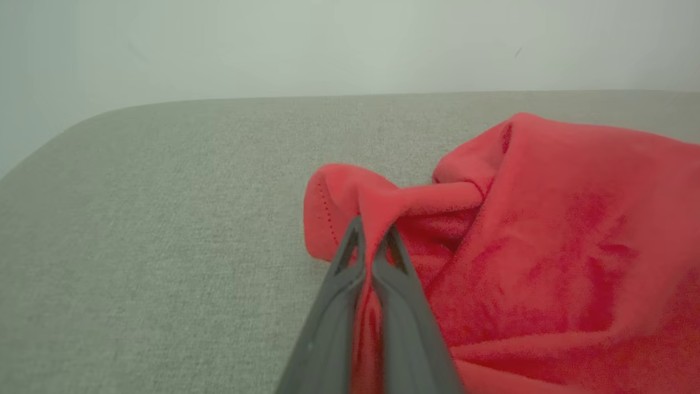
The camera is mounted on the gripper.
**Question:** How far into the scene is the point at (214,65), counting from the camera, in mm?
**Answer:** 502 millimetres

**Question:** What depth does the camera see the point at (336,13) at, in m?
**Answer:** 0.47 metres

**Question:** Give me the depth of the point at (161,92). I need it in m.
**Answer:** 0.52 metres

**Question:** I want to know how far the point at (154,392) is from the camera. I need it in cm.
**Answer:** 14 centimetres

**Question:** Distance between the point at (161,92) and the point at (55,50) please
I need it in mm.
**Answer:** 150 millimetres

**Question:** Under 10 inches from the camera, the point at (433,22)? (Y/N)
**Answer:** N

